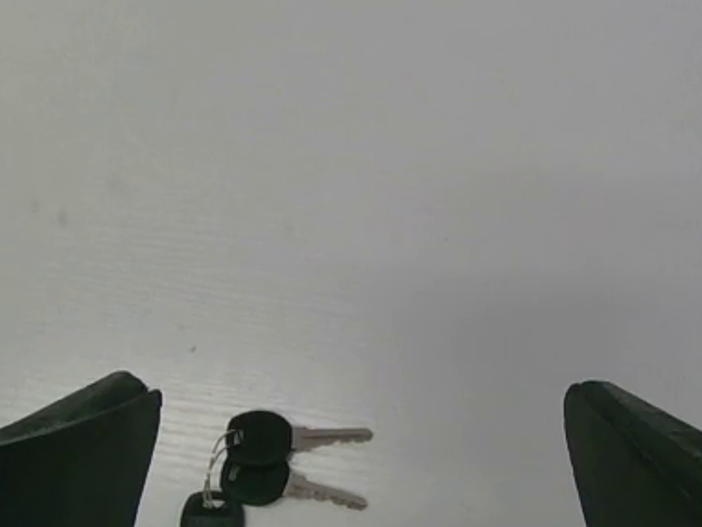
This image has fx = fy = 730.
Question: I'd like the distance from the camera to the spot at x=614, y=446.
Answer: About 11.9 cm

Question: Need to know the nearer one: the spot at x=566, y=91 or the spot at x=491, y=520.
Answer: The spot at x=491, y=520

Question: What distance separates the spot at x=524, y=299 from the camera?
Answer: About 34.1 cm

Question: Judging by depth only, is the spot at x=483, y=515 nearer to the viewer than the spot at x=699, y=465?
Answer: No

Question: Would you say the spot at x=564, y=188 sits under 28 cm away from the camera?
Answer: No

